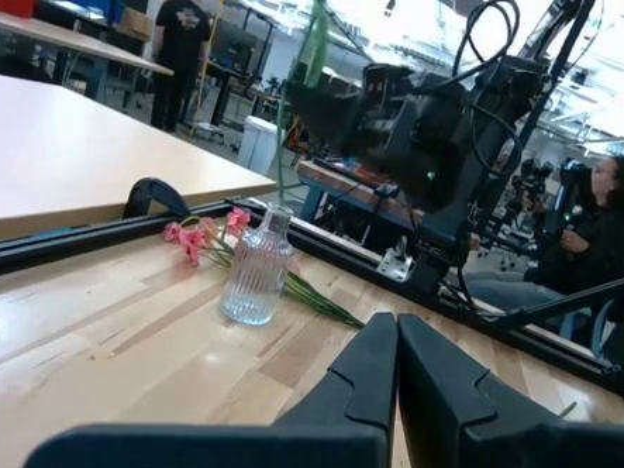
**Question:** I need to know whether the vase is less than 20 cm from the hand's fingertips. Return a boolean.
**Answer:** False

